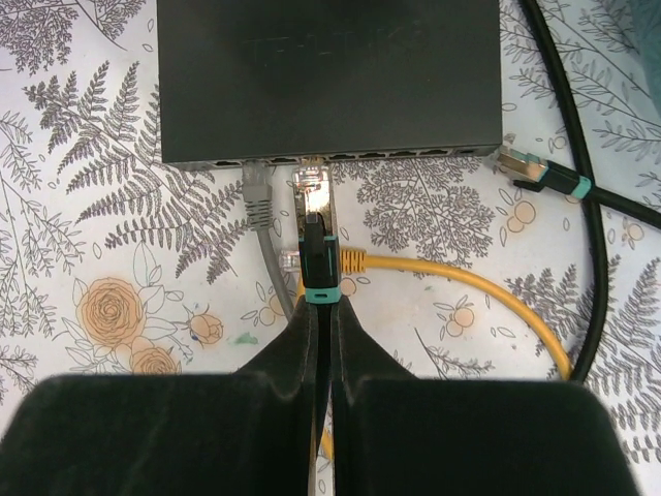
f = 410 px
Can you tell how far pixel (608, 212) is from the camera?

19.5 cm

depth from camera for pixel (496, 219)

20.1 cm

I'm checking: pixel (260, 129) further than 9 cm from the camera?

yes

How far is pixel (362, 20) from where the picture was taken?

18.2 cm

